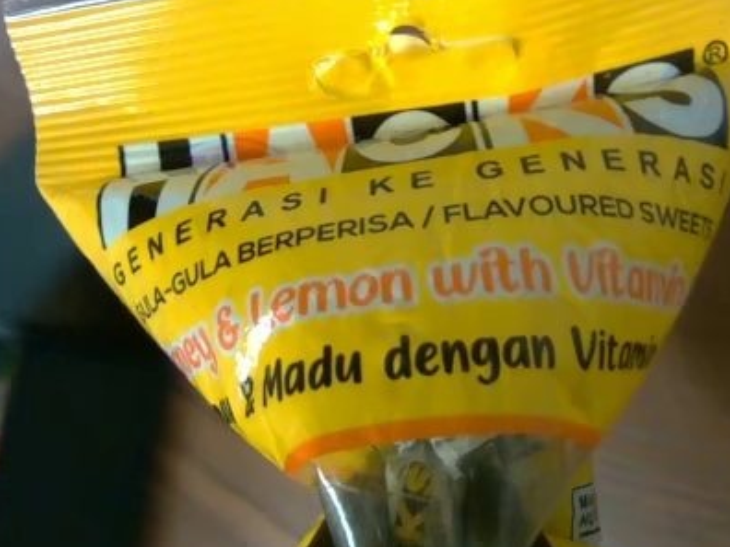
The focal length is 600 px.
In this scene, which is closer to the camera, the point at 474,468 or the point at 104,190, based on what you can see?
the point at 474,468

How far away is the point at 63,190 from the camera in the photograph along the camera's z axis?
0.300ft

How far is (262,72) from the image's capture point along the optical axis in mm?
85

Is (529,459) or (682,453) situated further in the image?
(682,453)

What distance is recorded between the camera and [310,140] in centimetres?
8.5

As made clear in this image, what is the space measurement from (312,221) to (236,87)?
0.079 feet

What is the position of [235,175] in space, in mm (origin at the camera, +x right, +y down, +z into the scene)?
(-18, -13, 84)

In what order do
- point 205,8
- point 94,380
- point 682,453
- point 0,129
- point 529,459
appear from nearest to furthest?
point 529,459 < point 205,8 < point 682,453 < point 94,380 < point 0,129

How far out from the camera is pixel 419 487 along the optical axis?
2.54 inches

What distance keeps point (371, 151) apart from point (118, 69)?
0.126 ft

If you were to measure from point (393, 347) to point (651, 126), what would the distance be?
0.144 ft

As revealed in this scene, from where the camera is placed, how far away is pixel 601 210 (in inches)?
2.78

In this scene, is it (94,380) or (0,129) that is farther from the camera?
(0,129)

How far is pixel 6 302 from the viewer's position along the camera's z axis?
0.284 m

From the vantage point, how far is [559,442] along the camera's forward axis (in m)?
0.065

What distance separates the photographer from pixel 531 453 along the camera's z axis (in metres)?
0.064

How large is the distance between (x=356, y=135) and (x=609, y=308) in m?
0.041

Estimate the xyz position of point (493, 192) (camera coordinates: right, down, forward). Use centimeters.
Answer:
(1.6, -1.0, 7.3)

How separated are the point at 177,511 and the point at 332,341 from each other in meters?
0.264

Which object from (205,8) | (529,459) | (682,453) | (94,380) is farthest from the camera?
(94,380)

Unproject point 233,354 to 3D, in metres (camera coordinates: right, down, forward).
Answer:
(-0.016, 0.010, 0.075)

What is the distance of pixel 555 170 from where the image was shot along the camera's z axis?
7.3 cm

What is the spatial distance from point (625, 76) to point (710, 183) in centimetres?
1.8
